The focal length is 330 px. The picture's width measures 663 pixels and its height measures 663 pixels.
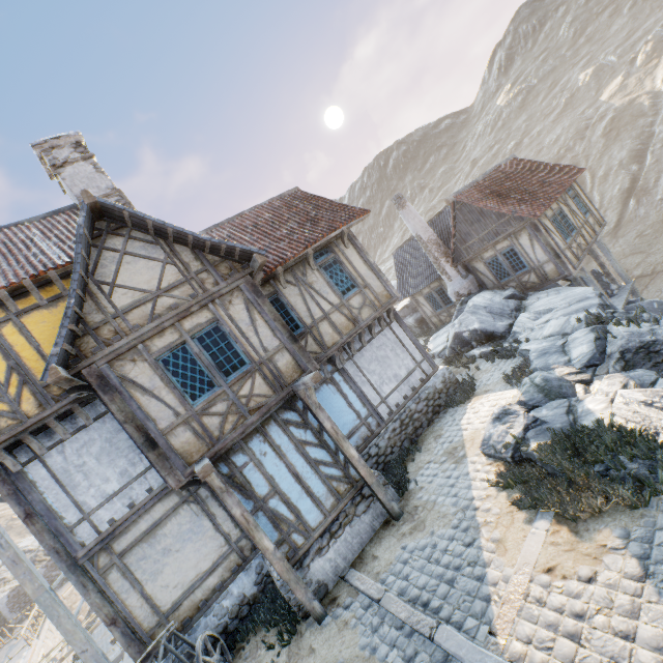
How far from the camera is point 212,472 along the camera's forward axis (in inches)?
247

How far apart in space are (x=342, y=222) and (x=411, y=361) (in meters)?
5.38

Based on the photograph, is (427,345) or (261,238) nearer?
(261,238)

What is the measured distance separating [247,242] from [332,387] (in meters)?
5.50

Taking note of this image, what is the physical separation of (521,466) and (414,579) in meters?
2.97

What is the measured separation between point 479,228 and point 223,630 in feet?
57.5

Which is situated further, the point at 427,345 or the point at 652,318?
the point at 427,345

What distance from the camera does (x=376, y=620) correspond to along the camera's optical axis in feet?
19.5

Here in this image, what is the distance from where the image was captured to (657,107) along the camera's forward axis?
37.3m

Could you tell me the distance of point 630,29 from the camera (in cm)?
5384

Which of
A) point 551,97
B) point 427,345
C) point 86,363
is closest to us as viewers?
point 86,363

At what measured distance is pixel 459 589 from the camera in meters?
5.41

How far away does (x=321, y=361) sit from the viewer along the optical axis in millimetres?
9828

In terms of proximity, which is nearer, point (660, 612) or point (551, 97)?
point (660, 612)

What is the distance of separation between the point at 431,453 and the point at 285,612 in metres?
5.26

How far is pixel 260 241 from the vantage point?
10836 millimetres

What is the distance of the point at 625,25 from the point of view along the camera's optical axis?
5600cm

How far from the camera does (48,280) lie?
8.30 metres

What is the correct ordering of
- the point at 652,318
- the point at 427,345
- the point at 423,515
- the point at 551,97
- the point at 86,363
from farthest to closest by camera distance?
the point at 551,97, the point at 427,345, the point at 652,318, the point at 423,515, the point at 86,363

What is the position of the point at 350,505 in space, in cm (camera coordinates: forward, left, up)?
(810, -47, -424)

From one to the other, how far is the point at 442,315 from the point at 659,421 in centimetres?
1620

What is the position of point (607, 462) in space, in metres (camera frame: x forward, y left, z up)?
(5.39, -4.49, -2.13)

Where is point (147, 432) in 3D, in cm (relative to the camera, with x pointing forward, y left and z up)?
(678, 376, -206)
